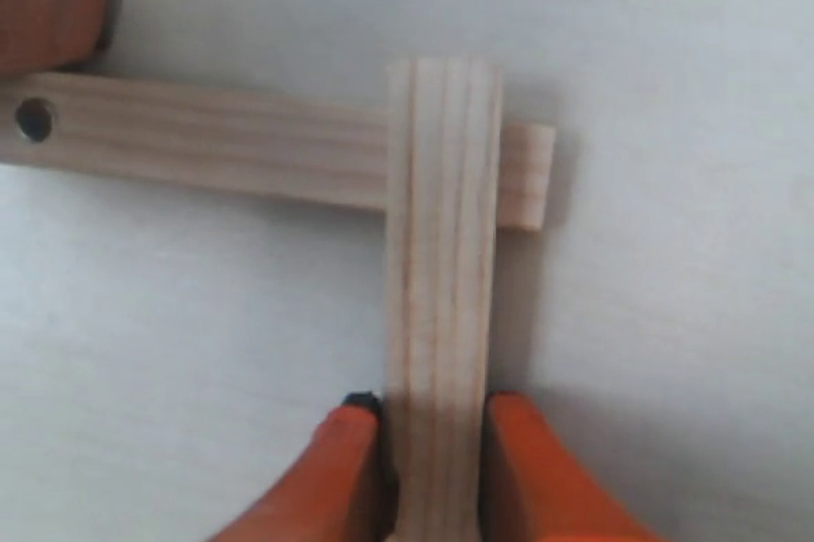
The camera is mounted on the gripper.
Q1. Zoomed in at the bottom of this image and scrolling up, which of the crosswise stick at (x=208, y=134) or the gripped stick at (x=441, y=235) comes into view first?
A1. the gripped stick

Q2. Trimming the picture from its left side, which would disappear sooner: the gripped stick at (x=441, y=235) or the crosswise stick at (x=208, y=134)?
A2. the crosswise stick

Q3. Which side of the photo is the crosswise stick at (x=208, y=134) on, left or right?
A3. left

